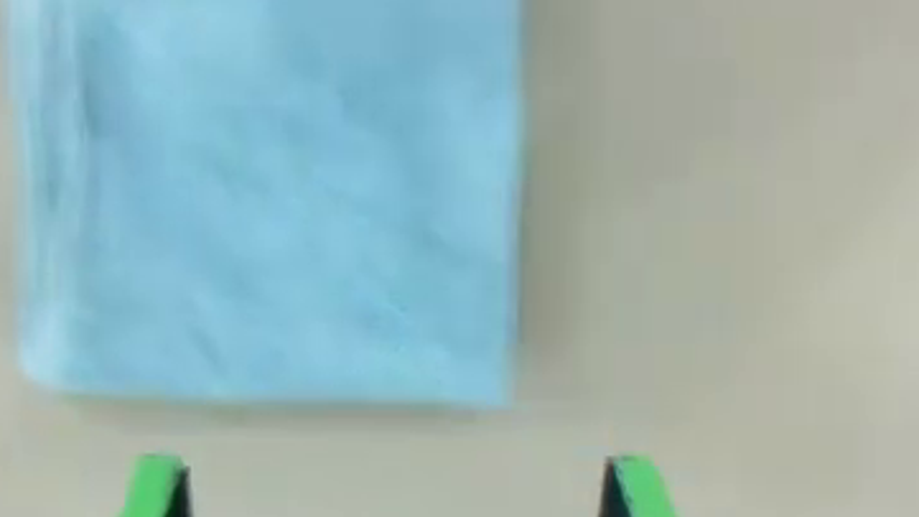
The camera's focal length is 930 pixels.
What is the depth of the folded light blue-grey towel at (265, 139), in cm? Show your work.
Physical span ~ 17.5 cm
Edge pixels: (22, 145), (523, 134)
Span in pixels = sqrt((523 - 22)**2 + (145 - 134)**2) = 501 px
Distance = focal length * physical span / span in pixels = 930 * 17.5 / 501 = 32.5 cm
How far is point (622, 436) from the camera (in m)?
0.324
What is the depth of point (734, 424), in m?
0.322
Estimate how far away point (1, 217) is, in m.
0.324
